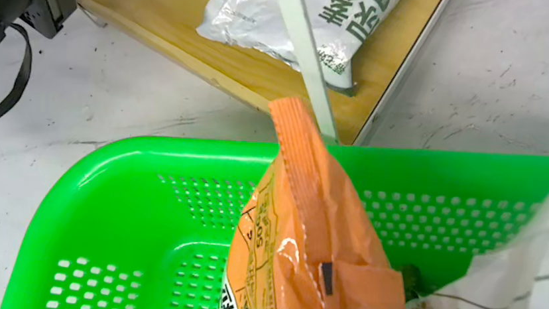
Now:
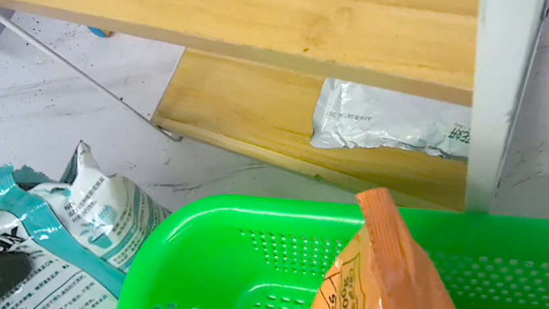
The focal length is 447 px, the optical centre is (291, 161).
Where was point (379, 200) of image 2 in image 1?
[292, 109]
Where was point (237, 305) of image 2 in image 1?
[160, 265]
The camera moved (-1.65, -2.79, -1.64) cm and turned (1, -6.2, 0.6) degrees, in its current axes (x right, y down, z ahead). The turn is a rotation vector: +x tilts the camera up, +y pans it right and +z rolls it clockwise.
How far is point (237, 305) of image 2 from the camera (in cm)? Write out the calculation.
Same point in image 1: (160, 265)
Lens distortion: small, but non-square pixels can throw off triangulation
Depth by eye ≈ 35.1 cm
